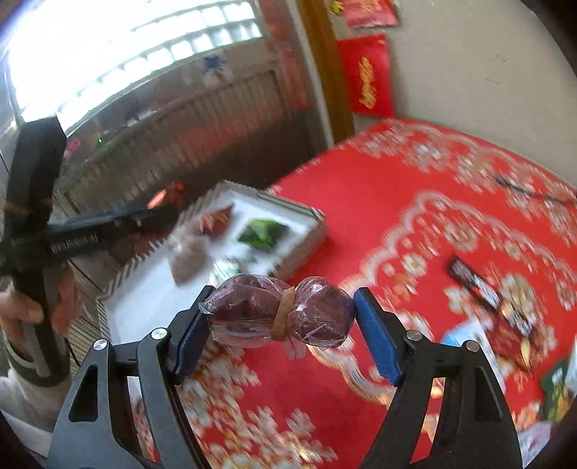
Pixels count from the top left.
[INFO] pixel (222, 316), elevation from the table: 12.5 centimeters
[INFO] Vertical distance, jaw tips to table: 9.0 centimeters
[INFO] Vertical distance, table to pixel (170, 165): 8.0 centimeters
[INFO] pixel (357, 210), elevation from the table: 0.0 centimeters
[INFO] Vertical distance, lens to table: 20.4 centimeters
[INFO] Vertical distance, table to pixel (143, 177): 9.7 centimeters
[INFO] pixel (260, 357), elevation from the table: 0.0 centimeters
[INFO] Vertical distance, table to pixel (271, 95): 11.6 centimeters
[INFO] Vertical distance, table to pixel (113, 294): 1.6 centimeters
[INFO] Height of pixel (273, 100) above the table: 10.2 centimeters
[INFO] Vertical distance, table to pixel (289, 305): 11.4 centimeters
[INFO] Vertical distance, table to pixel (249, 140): 2.7 centimeters
